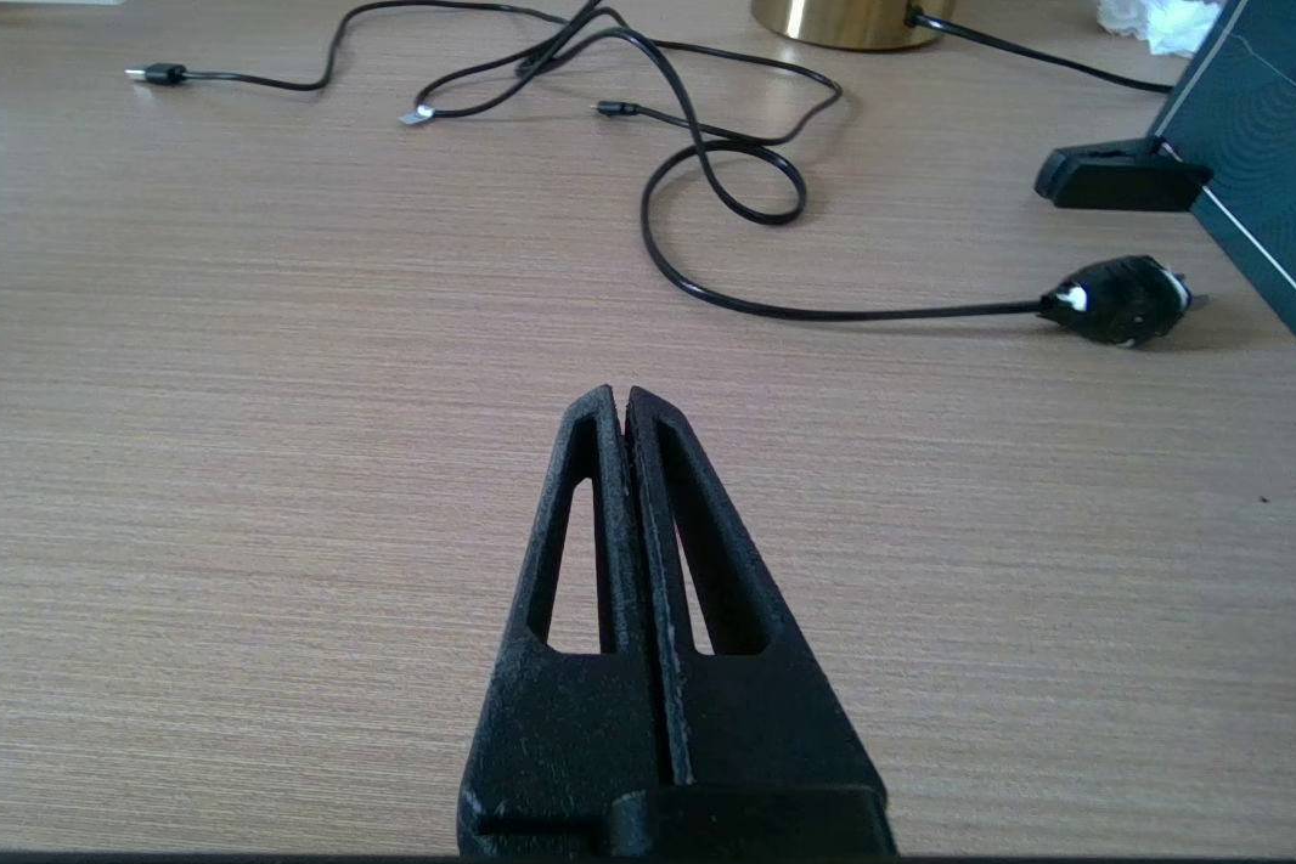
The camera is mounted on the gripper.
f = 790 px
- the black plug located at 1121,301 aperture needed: 3.2 centimeters
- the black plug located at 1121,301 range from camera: 27.8 centimeters
